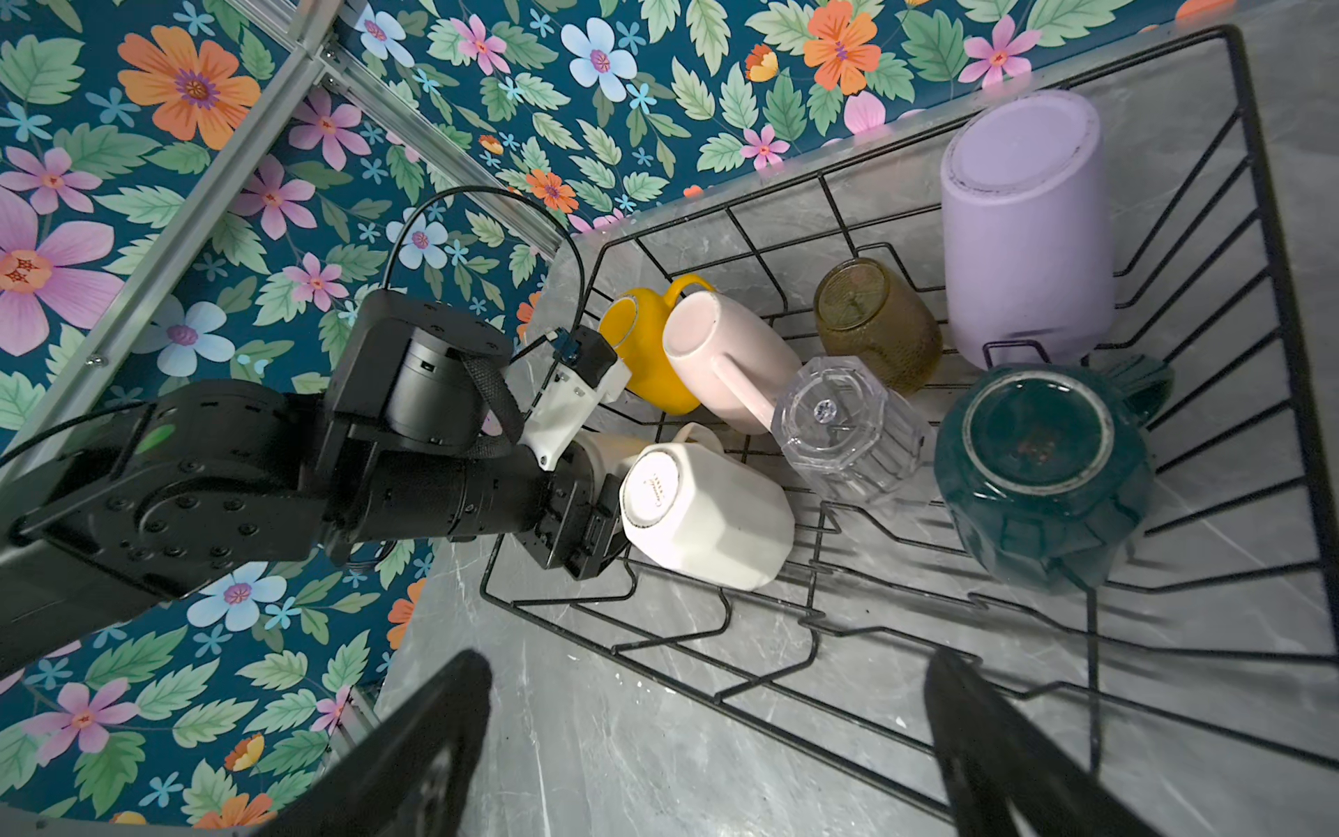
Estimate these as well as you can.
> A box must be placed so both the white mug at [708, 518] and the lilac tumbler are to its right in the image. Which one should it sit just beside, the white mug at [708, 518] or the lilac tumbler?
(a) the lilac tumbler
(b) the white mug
b
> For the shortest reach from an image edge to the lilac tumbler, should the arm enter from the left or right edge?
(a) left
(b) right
b
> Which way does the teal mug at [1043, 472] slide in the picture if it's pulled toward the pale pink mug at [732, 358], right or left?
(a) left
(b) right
a
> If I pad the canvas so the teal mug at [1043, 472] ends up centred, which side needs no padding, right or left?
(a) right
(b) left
b
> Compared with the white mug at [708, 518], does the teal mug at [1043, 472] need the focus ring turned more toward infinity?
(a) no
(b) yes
a
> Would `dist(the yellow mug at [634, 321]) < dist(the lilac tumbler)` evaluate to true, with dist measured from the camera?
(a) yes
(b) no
b
